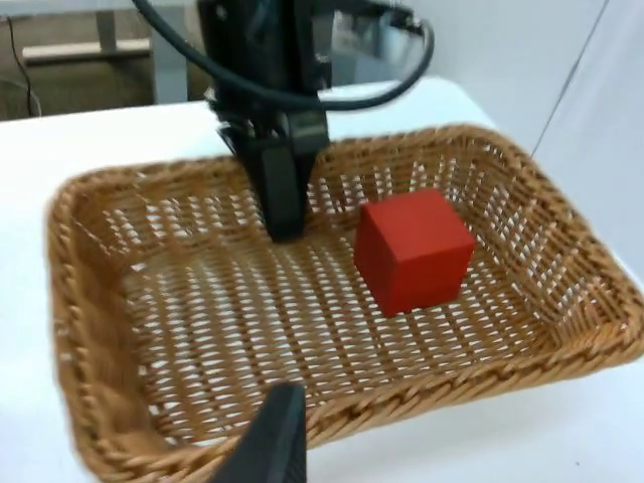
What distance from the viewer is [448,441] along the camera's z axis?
20.95 inches

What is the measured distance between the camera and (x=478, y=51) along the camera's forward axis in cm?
87.7

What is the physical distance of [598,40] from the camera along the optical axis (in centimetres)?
69.4

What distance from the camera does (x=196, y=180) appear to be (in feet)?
1.54

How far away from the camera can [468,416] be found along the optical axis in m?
0.55

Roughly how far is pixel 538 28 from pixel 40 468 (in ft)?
2.36

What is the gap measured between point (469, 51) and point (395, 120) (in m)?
0.16

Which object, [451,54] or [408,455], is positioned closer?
[408,455]

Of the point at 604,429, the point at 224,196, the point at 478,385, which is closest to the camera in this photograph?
the point at 478,385

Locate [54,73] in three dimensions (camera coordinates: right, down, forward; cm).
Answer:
(-92.6, -64.5, 215.8)

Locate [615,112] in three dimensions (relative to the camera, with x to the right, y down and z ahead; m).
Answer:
(0.330, -0.165, 0.694)

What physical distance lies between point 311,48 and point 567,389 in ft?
1.37

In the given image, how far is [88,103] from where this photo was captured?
2.08 meters

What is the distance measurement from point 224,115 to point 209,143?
424mm

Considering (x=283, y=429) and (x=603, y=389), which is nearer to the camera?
(x=283, y=429)

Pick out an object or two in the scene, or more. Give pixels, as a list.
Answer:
- basket (75,303)
- cube (413,251)

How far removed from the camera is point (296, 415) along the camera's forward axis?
10.1 cm

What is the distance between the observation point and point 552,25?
747 millimetres
